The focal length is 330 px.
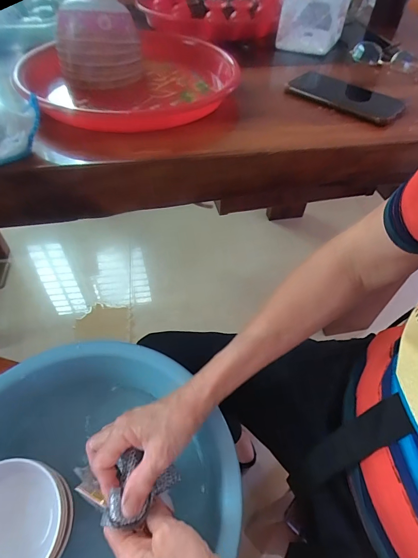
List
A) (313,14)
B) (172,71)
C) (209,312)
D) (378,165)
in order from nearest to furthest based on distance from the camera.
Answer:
(378,165)
(172,71)
(313,14)
(209,312)

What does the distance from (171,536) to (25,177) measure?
14.14 inches

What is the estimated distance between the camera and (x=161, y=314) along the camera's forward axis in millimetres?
1166

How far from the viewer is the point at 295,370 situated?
420 mm

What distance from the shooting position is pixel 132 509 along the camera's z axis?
0.290 m

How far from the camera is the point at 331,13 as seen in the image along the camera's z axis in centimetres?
60.6

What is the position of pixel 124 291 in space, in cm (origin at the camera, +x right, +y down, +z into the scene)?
(-40.9, 5.8, 160.6)

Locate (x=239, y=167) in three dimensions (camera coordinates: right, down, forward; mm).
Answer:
(35, -128, 383)

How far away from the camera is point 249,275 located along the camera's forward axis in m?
1.370

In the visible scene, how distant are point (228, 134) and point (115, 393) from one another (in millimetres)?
369

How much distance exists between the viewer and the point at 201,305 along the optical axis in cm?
126.5

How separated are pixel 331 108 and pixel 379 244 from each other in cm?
25.3

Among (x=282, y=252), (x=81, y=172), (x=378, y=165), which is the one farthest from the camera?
(x=282, y=252)

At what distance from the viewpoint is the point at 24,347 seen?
1.055 m

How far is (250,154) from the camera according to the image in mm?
383

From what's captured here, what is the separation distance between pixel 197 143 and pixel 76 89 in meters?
0.216

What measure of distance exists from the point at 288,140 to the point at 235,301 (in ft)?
3.085

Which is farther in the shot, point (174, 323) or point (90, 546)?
point (174, 323)

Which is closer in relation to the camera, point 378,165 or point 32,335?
point 378,165

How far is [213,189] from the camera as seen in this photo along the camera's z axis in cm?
39.8

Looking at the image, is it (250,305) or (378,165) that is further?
(250,305)

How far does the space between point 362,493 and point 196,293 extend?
99.9 centimetres

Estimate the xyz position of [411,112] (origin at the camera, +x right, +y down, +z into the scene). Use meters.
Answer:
(0.276, -0.226, 0.454)
